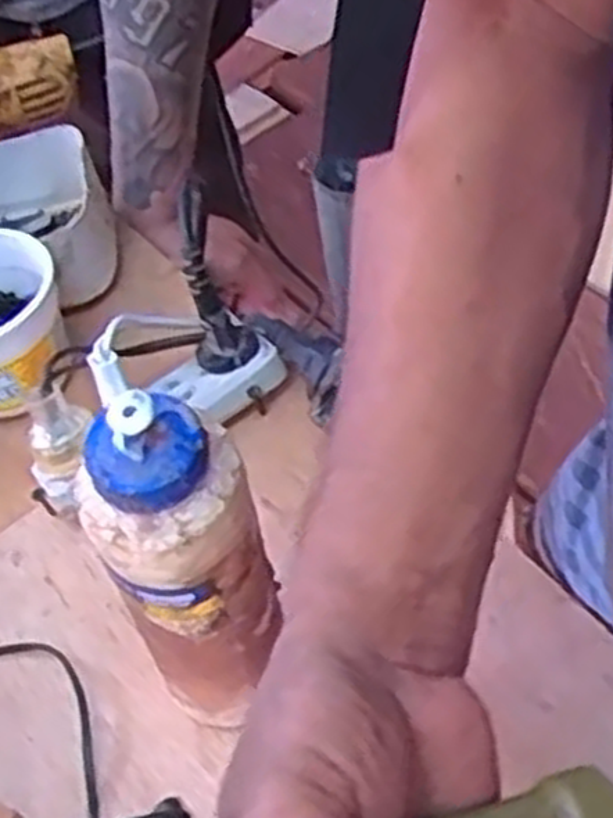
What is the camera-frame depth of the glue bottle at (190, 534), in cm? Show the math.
Opposite edges: (89, 423), (246, 714)
Real size across the view ≈ 13.2 cm
Size in the image = √((246 − 89)² + (714 − 423)²) = 331 px
Focal length ≈ 1080 px
Distance from the camera = focal length × real size ÷ size in the image = 1080 × 13.2 ÷ 331 = 43.1 cm
